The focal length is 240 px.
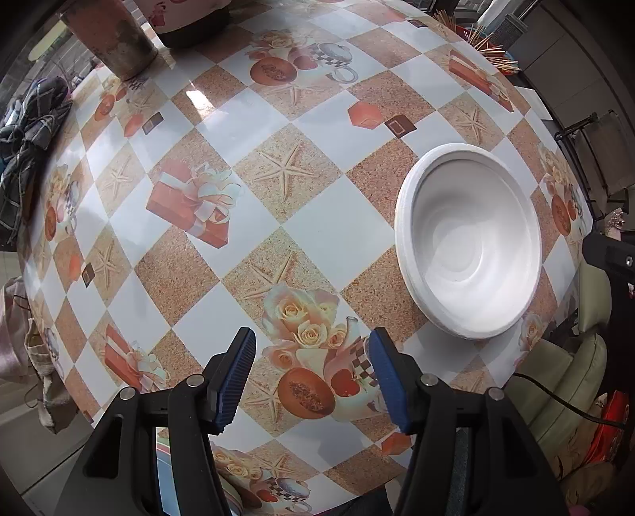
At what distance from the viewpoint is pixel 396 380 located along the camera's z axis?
7.6 cm

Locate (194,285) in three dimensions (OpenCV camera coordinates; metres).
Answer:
(-0.092, 0.011, 0.177)

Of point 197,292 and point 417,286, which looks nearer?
point 417,286

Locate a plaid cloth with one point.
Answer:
(24,130)

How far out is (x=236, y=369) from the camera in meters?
0.085

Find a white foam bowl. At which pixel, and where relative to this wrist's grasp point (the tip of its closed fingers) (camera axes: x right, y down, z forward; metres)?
[468,245], offset (0.129, -0.055, 0.039)

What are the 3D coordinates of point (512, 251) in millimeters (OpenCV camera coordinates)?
(161, -15, 147)

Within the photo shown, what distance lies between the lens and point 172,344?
17.7cm

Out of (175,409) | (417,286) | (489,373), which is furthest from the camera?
(489,373)

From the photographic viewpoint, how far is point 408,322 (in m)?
0.177

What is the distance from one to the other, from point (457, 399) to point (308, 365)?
12.9 cm

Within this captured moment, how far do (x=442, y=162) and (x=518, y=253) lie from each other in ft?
0.318

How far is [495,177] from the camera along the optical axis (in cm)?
13.5

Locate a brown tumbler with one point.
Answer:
[116,35]

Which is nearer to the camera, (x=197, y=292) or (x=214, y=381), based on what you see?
(x=214, y=381)

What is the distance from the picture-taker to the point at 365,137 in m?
0.176

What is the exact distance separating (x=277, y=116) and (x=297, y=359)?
20.0 cm

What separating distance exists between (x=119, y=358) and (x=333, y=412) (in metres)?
0.216

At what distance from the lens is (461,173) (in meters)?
0.143

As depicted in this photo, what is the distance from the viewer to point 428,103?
0.573 feet
